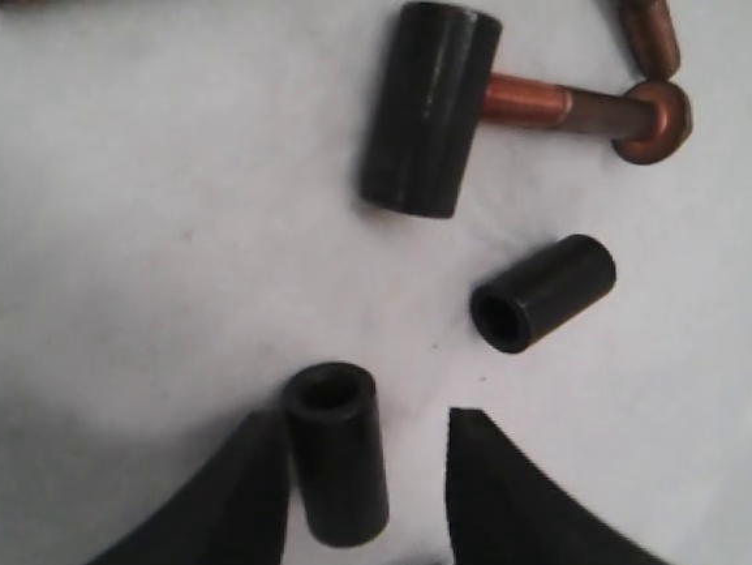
Query: What's your best estimate of how long the black sleeve is (centimeters)? Roughly is fine. Number only.
Result: 4
Query: Planning a pinch grasp: is the black sleeve narrower than the 3.5 centimeters finger gap? Reply YES or NO.
Result: YES.
